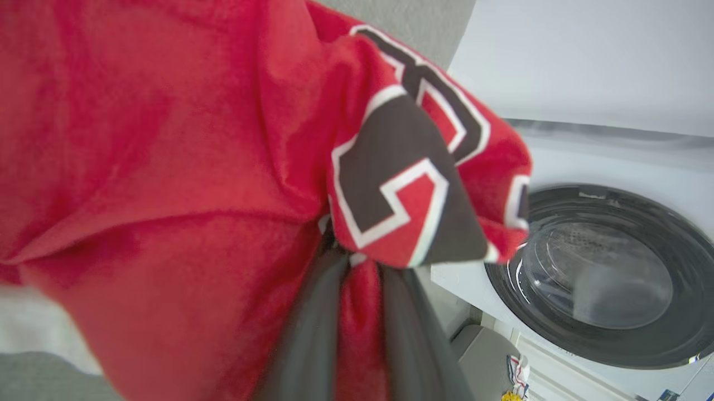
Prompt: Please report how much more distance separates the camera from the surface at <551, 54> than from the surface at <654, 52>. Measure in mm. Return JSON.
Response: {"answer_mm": 110}

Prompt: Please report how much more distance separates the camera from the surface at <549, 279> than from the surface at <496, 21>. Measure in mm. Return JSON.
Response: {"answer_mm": 175}

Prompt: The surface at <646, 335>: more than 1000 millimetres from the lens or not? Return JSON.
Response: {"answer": false}

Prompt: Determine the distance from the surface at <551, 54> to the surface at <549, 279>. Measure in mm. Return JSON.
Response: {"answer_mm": 536}

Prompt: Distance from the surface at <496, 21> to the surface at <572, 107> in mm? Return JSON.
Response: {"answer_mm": 295}

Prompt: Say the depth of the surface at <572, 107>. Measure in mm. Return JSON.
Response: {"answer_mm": 630}

